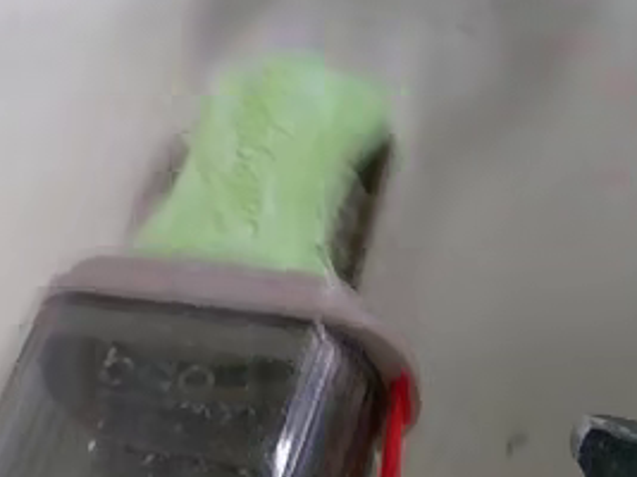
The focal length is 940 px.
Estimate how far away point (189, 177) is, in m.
0.204
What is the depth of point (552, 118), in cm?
22.4
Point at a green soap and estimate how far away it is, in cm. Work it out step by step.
Pixel: (285, 129)
Endpoints: (190, 138), (342, 203)
Apparent span = √((342 - 190)² + (203 - 138)²) = 165 px
Actual span ≈ 3.7 cm
Depth = focal length × actual span / apparent span = 940 × 3.7 / 165 = 21.1 cm
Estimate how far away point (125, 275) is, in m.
0.169
